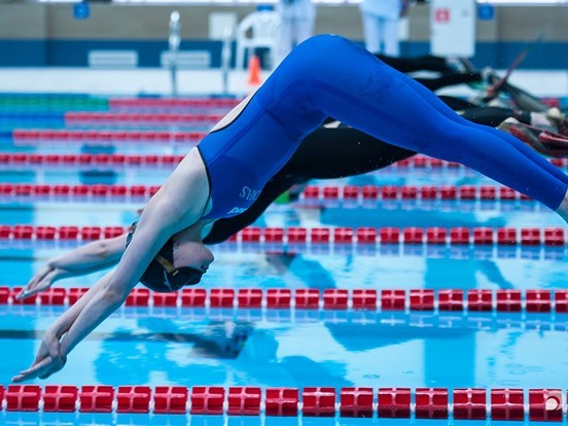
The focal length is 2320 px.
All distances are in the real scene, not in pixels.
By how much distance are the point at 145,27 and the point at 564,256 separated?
24878mm

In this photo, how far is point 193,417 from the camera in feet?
23.2

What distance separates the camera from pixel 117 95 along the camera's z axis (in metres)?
26.3

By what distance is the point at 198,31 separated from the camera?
1403 inches

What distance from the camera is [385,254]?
11507 mm

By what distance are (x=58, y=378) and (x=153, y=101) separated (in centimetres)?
1707

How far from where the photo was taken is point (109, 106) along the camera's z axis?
24.3 meters

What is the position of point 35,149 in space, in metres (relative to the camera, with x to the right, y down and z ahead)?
(-2.02, -0.51, 18.91)

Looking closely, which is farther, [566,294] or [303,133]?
[566,294]

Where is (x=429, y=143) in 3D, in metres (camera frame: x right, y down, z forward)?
(0.39, -0.19, 6.20)

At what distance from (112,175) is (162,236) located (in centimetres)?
1027

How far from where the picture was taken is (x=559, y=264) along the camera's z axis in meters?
10.8

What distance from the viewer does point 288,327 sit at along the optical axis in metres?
8.96

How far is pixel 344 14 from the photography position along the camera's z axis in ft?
113

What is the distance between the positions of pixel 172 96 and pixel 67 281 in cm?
1542

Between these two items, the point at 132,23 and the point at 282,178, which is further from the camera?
the point at 132,23

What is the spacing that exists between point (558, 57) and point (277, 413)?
1065 inches

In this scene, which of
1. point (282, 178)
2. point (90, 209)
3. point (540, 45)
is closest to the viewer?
point (282, 178)

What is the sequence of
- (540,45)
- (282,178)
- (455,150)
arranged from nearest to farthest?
(455,150)
(282,178)
(540,45)

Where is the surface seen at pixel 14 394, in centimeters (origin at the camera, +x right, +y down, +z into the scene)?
(-84, 57, 728)

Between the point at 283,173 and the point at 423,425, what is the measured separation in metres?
2.05

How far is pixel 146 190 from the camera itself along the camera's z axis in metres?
14.7

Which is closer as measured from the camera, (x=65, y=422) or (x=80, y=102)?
(x=65, y=422)
